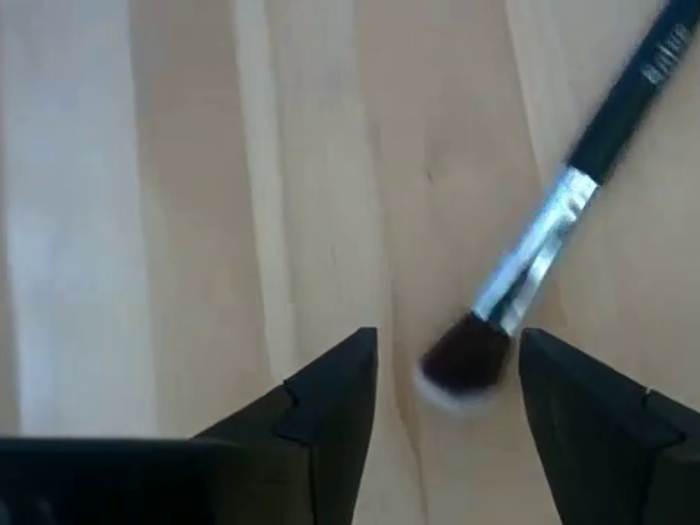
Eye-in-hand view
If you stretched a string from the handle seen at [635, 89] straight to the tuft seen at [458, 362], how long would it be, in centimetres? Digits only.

9

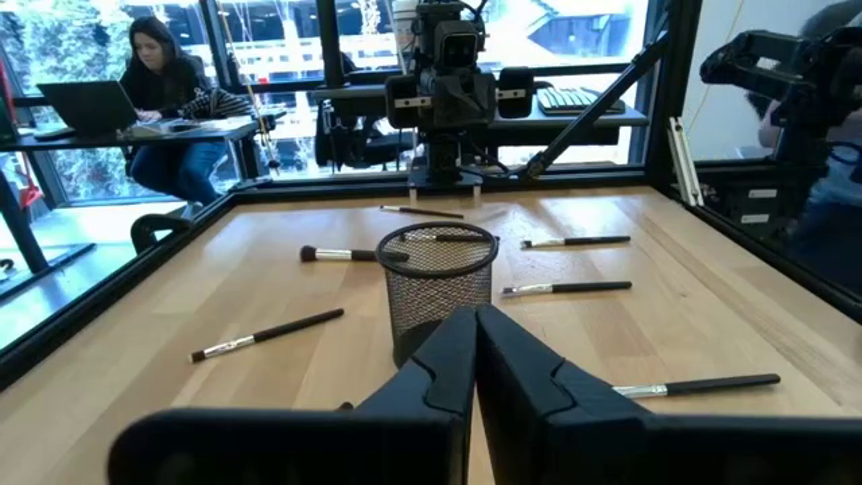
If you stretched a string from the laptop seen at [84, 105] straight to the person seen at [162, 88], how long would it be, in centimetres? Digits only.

64

